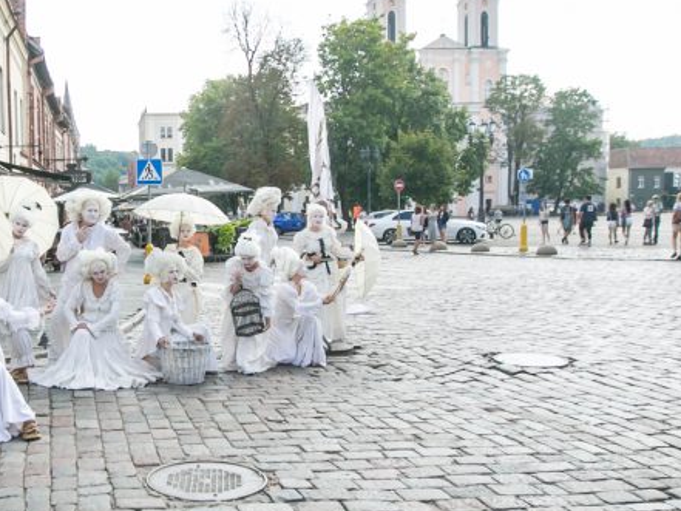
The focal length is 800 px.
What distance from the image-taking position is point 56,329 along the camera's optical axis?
7837 mm

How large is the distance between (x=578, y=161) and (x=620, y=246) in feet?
175

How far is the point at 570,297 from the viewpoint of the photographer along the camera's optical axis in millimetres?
14374

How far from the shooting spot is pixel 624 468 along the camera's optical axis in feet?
17.6

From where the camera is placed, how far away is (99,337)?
7595mm

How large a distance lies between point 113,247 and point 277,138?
37.1 m

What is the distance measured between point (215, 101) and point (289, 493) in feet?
211

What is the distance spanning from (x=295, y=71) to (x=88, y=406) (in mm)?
41683

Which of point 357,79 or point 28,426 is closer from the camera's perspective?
point 28,426

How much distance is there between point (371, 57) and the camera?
52012 millimetres

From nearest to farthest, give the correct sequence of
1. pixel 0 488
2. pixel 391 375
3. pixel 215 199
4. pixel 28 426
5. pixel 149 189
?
1. pixel 0 488
2. pixel 28 426
3. pixel 391 375
4. pixel 149 189
5. pixel 215 199

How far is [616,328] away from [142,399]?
262 inches

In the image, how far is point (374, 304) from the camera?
13.4 m

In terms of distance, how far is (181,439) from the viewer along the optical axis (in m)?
5.76

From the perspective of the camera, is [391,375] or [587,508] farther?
[391,375]

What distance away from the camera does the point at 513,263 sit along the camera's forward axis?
75.5 ft

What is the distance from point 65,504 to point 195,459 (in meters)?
1.04

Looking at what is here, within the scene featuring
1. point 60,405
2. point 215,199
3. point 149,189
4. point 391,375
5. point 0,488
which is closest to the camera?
point 0,488

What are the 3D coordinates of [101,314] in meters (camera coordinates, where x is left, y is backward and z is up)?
(2.34, -7.59, -0.57)

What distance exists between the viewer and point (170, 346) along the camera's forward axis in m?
7.55

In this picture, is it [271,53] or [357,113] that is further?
[357,113]

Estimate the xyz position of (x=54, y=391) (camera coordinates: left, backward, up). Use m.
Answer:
(2.67, -7.25, -1.27)

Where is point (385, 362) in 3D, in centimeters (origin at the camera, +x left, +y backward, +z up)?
(-45, -869, -113)
